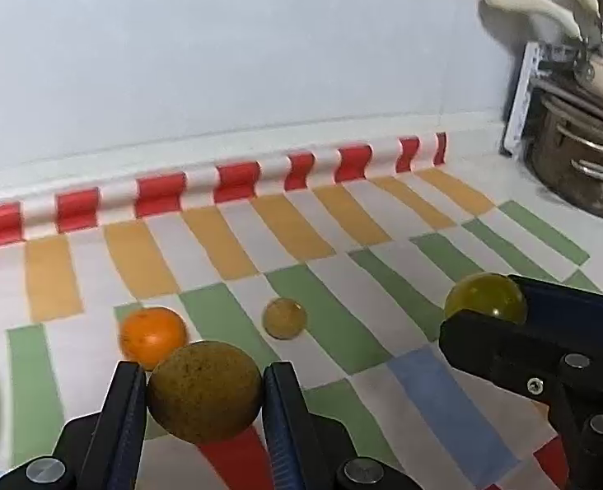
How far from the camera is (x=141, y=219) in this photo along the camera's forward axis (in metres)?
0.43

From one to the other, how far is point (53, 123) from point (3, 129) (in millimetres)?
43

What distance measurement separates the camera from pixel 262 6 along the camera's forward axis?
0.41m

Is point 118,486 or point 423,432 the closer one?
point 118,486

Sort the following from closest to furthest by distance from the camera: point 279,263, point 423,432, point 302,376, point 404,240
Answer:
point 423,432, point 302,376, point 279,263, point 404,240

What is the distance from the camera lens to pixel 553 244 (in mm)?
467

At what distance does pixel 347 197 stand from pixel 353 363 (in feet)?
0.74

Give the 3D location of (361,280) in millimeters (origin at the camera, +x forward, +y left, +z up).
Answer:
(400, -48, -28)

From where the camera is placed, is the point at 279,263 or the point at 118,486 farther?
the point at 279,263

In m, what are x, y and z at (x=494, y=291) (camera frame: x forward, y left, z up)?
(0.158, -0.064, -0.015)

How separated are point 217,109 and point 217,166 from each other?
0.05m

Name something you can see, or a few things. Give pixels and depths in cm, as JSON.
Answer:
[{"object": "small brown fruit", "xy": [284, 319], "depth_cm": 32.5}, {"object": "brownish-yellow round fruit", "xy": [203, 390], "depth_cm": 10.9}]

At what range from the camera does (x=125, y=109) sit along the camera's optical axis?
0.40m

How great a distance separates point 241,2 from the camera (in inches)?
15.77

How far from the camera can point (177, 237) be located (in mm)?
416

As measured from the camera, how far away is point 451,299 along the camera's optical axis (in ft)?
0.54

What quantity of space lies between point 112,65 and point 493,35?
0.47 meters

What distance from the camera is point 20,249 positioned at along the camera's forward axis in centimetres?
37.5
